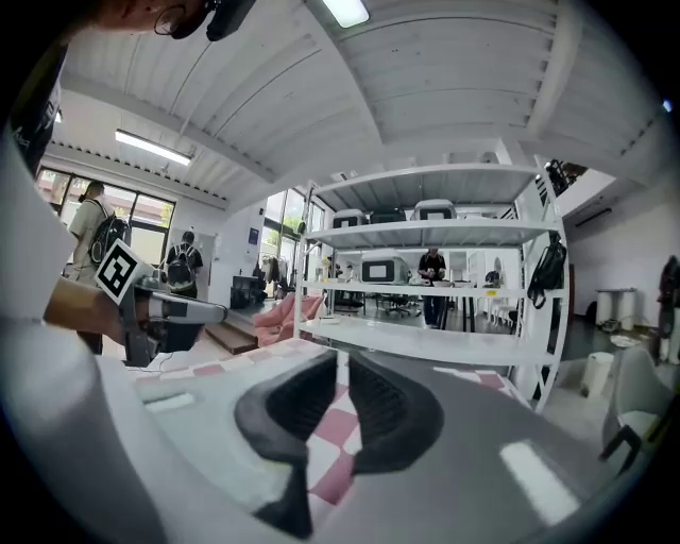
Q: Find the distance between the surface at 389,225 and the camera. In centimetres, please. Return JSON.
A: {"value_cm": 107.2}
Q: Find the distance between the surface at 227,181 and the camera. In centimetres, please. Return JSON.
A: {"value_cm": 276.5}
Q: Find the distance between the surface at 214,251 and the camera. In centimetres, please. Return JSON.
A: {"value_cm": 332.3}
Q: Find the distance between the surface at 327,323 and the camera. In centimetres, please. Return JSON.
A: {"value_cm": 144.8}
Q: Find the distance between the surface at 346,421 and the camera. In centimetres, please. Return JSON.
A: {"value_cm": 30.3}
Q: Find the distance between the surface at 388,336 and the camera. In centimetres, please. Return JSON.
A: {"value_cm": 118.7}
